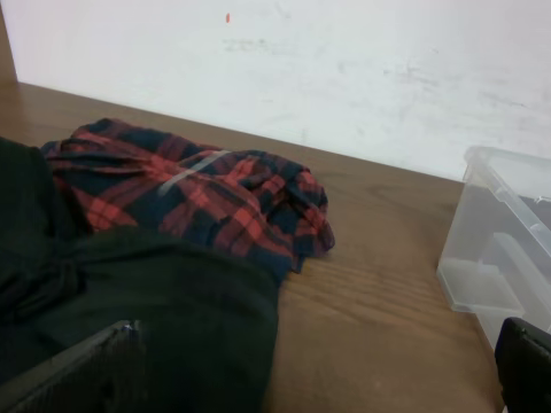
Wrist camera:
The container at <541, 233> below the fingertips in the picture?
no
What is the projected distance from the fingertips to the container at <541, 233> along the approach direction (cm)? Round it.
14 cm
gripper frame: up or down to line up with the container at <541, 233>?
down
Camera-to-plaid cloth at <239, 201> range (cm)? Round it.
32 cm
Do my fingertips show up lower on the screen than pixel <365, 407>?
no
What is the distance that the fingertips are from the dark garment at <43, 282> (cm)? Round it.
19 cm
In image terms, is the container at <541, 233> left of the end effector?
no
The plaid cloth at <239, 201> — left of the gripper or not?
yes
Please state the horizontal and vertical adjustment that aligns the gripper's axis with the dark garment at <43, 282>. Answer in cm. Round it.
15 cm left, 6 cm down
